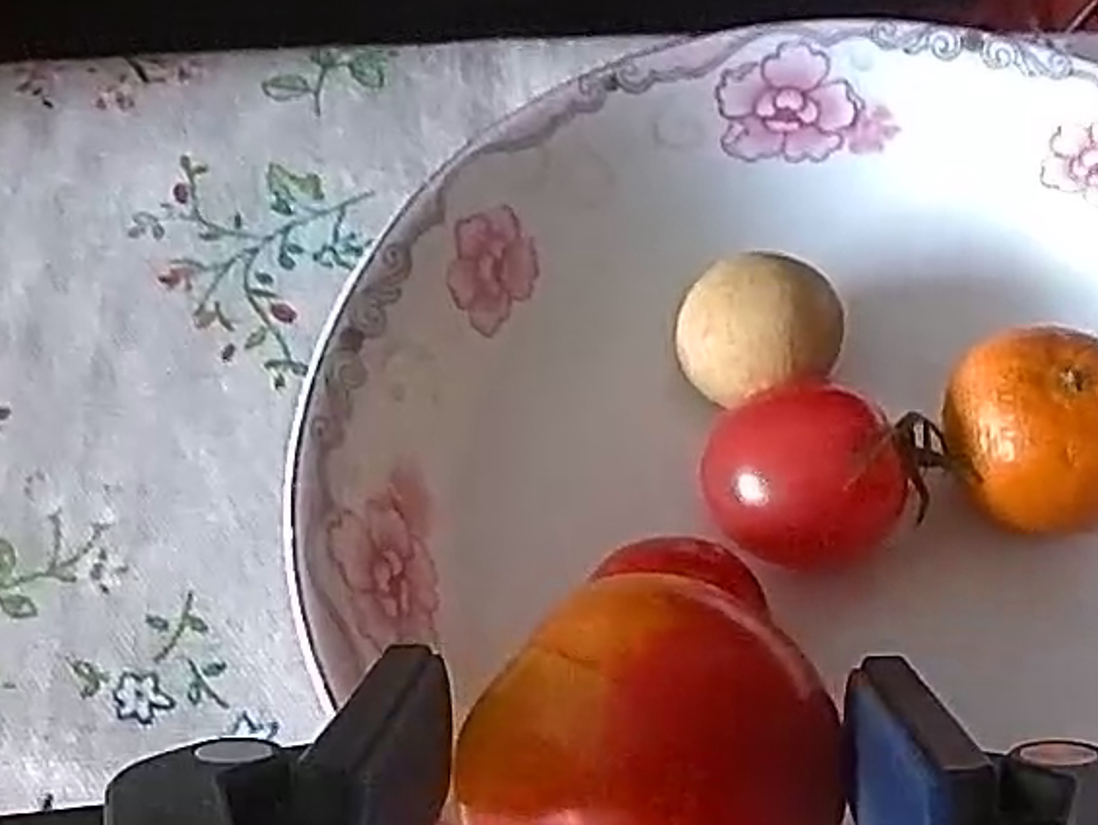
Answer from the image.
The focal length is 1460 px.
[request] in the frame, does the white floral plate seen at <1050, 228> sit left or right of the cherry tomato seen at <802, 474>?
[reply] Right
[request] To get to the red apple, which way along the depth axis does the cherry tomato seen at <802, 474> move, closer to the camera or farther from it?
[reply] Closer
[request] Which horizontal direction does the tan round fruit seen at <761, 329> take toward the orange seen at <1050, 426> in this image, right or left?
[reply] Right
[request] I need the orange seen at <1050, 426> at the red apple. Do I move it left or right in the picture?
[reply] Left
